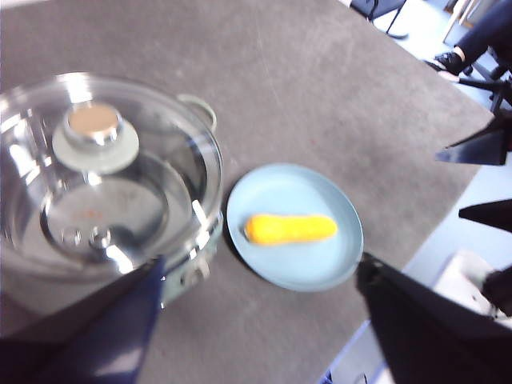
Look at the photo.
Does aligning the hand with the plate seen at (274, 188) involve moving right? yes
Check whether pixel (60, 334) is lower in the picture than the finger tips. yes
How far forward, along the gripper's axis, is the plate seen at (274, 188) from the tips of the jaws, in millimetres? 409 millimetres
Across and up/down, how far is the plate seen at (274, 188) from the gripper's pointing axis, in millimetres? 20 millimetres right; 118 millimetres down
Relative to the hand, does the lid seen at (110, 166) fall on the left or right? left
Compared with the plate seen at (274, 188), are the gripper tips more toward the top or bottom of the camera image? bottom
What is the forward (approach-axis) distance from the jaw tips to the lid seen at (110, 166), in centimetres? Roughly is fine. 19 centimetres
